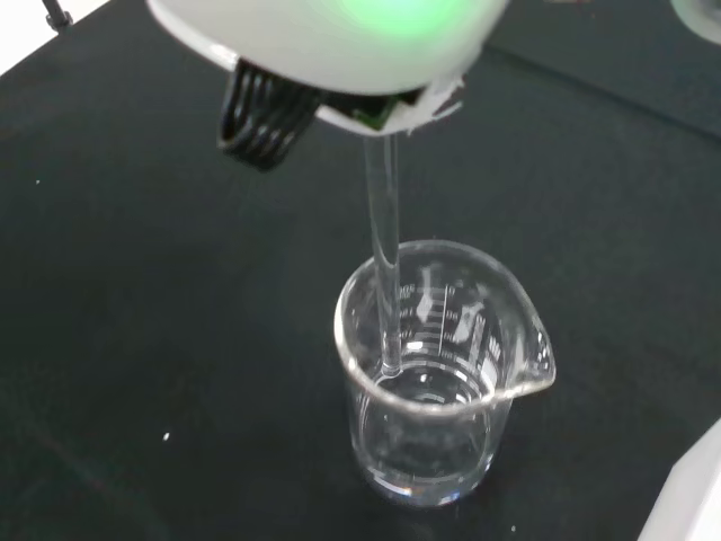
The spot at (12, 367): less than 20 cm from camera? No
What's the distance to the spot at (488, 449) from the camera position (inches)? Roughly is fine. Roughly 11 in from the viewpoint.
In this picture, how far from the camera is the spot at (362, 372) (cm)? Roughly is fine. Depth: 22 cm.
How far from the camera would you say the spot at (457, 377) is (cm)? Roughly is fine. 30 cm or so.
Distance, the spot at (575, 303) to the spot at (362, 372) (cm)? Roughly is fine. They're about 17 cm apart.
